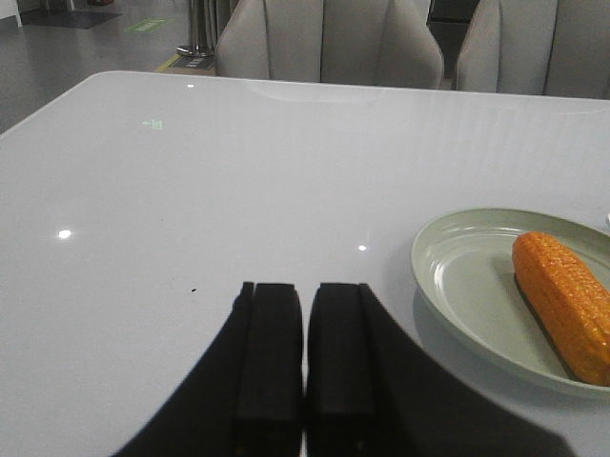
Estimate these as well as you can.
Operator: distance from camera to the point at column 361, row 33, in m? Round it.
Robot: 1.07 m
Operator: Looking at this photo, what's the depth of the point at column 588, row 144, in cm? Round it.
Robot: 65 cm
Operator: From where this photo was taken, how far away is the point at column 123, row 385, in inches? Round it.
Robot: 11 in
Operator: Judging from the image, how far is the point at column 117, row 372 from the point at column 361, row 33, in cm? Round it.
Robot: 95 cm
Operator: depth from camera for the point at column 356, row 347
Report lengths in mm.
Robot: 91 mm
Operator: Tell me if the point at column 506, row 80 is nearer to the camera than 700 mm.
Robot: No
